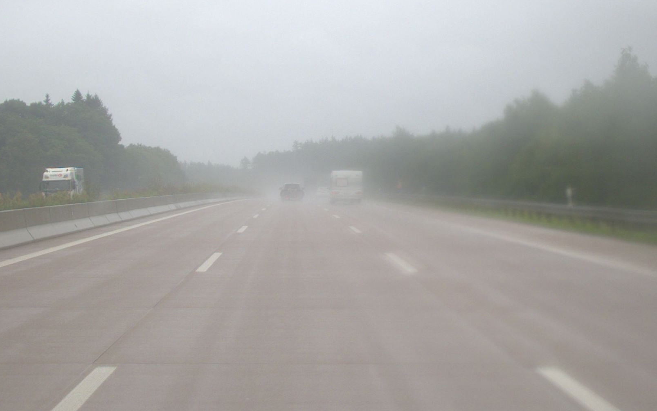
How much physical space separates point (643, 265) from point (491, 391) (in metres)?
15.6

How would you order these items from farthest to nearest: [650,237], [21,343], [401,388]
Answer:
[650,237] → [21,343] → [401,388]

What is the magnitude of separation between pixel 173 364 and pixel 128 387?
1164 millimetres

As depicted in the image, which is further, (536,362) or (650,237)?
(650,237)

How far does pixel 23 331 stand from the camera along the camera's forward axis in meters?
13.9

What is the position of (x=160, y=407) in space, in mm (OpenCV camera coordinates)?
(-1124, 1340, 9356)

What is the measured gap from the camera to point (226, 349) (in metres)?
12.5

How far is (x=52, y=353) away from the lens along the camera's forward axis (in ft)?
40.3

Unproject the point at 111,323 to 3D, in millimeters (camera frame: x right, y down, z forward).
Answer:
(-2305, 1249, 14907)

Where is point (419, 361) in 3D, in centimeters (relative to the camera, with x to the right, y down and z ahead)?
(76, 129, 1168)

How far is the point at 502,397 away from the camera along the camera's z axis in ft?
33.1

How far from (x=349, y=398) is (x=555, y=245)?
23.7 metres

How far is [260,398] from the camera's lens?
988 centimetres

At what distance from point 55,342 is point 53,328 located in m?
1.23

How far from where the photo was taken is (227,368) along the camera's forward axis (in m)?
11.4

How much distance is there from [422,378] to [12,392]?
311 centimetres

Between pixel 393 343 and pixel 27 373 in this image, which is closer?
pixel 27 373

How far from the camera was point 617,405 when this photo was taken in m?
9.61

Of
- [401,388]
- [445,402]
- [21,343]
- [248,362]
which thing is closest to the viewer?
[445,402]

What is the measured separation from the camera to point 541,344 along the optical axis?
13.0m

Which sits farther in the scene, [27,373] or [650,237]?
[650,237]

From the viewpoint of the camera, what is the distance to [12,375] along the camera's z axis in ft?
35.2

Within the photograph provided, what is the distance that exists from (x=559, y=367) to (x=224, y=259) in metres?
15.3
